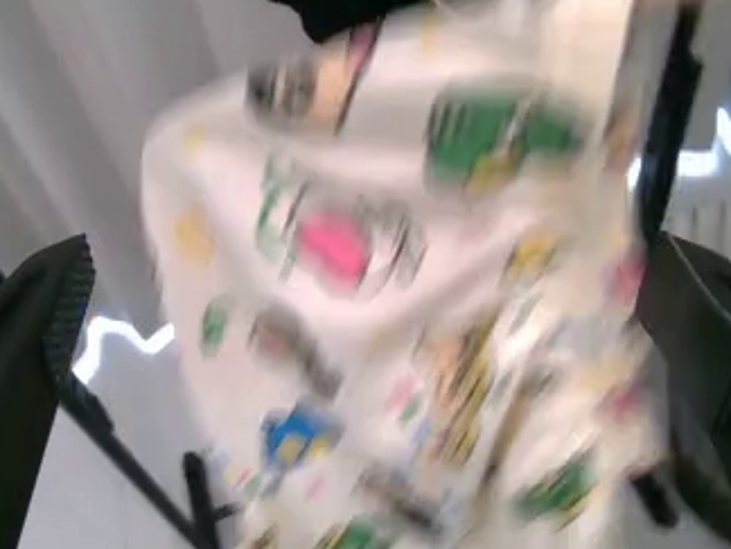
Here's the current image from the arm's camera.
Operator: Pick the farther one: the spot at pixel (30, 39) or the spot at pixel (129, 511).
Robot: spot at pixel (129, 511)
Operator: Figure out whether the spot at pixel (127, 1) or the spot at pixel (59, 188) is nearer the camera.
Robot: spot at pixel (127, 1)
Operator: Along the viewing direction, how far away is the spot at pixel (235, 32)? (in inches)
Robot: 42.2
